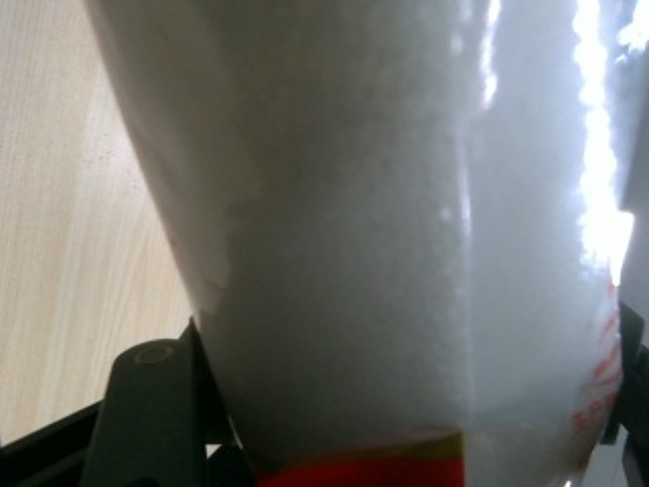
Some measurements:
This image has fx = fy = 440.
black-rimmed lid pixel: can't see any black-rimmed lid
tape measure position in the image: no tape measure visible
